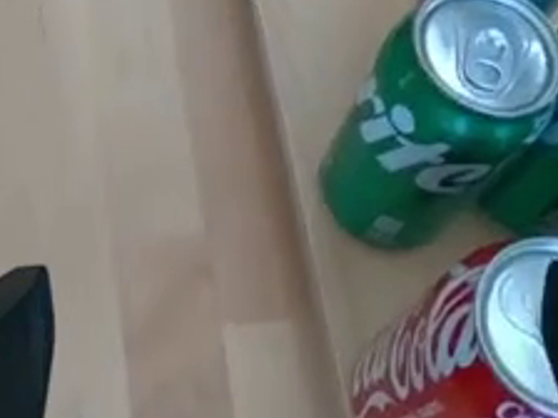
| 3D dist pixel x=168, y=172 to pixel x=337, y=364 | 0.14 m |
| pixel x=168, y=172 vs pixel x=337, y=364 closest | pixel x=337, y=364 |
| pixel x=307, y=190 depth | 0.39 m |
